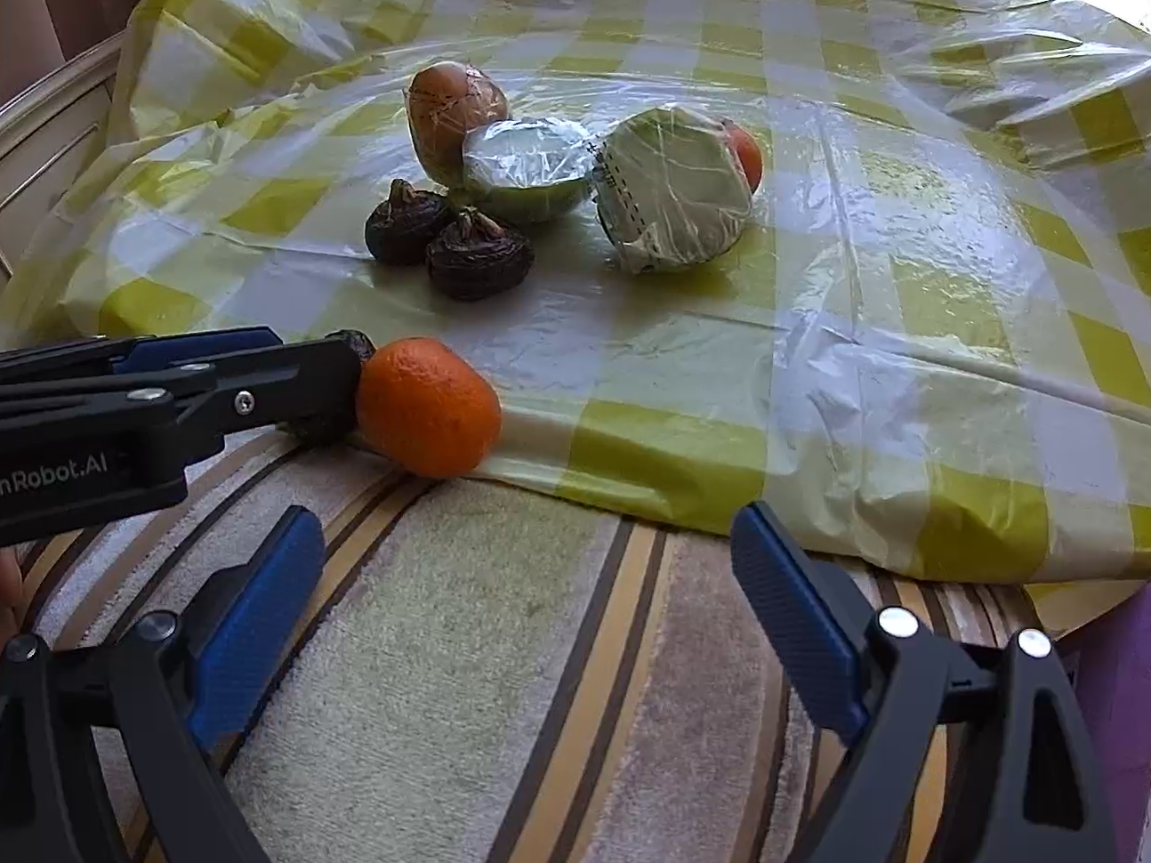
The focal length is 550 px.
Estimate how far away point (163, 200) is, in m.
0.279
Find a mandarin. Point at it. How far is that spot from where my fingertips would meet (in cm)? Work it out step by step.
Where the fingertips would meet: pixel (533, 515), depth: about 12.9 cm
Mandarin: pixel (430, 406), depth: about 13.9 cm
Ahead = object depth - fingertip depth = 13.9 - 12.9 = 1.0 cm
Right of the fingertips: about -2.6 cm
Down from the fingertips: about -2.6 cm
Total distance = sqrt(ahead^2 + right^2 + down^2) = sqrt(1.0^2 + (-2.6)^2 + (-2.6)^2) = 3.8 cm
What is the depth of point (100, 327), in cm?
20.4
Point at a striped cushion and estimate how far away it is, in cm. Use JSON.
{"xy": [531, 712], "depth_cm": 9.6}
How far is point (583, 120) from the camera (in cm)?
30.6
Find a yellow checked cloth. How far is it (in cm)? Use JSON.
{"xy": [887, 44], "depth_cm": 36.9}
